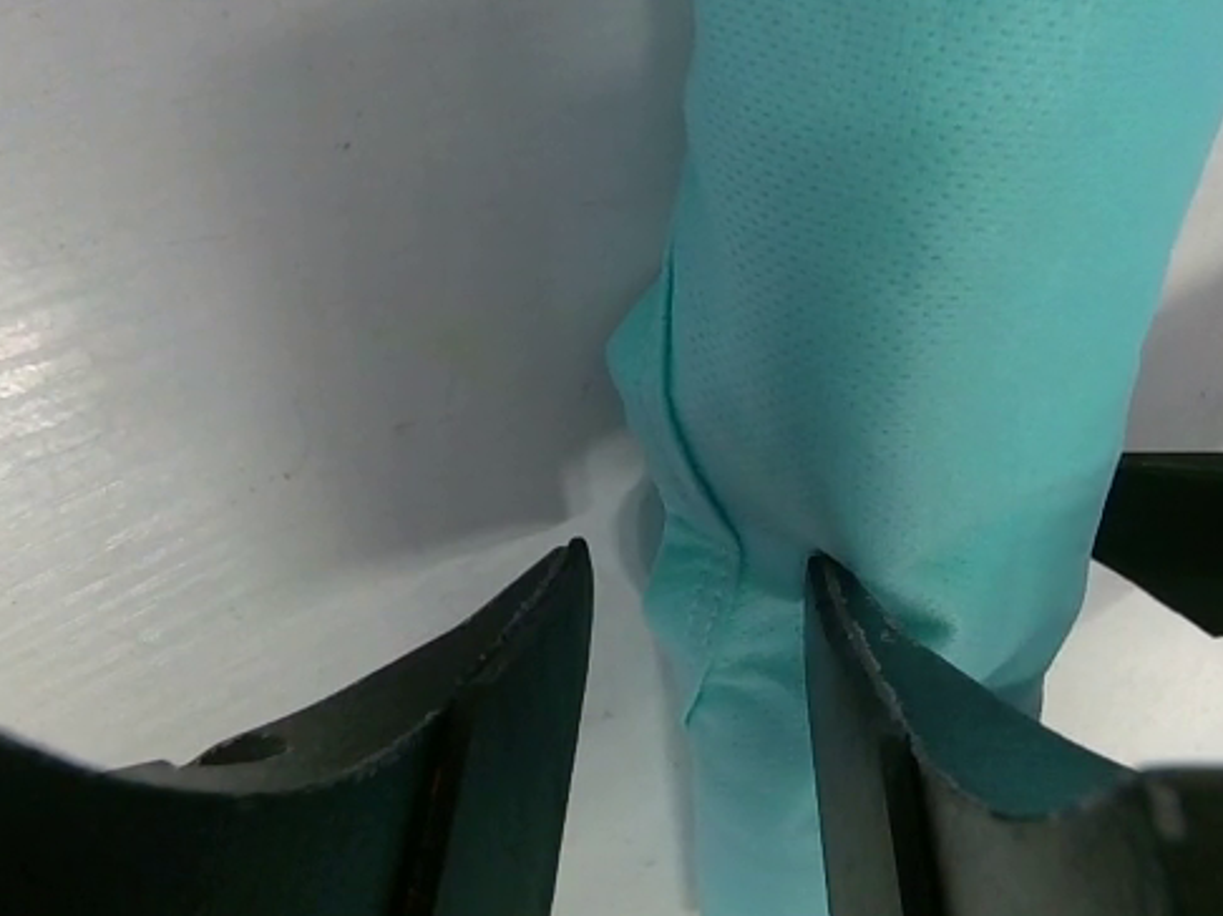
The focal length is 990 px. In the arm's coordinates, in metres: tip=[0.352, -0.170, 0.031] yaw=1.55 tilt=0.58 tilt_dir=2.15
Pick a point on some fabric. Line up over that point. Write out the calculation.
Fabric: at (972, 54)
Spot straight below the gripper: (672, 542)
Error right in the image ≈ 0.027 m
Error up in the image ≈ 0.076 m
Image right, in the arm's axes = (cos(yaw), sin(yaw)) = (cos(1.55), sin(1.55)) = (0.021, 1.000)
Image up, in the arm's axes = (-sin(yaw), cos(yaw)) = (-1.000, 0.021)
Move = error right · image right + error up · image up = 0.027 · (0.021, 1.000) + 0.076 · (-1.000, 0.021) = (-0.075, 0.029) m
Target = tip + move = (0.352, -0.170) + (-0.075, 0.029) = (0.277, -0.141) m
Length of the move = √((-0.075)² + 0.029²) = 0.080 m
Lined up already (within 0.02 m)? 0.080 ≥ 0.02, so no
